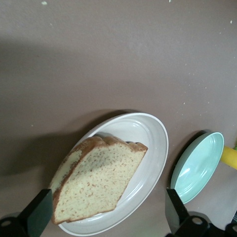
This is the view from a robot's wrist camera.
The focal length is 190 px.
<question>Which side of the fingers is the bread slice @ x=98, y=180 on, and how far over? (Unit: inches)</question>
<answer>left: 0.7</answer>
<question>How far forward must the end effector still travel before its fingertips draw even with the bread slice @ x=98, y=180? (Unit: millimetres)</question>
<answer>71</answer>
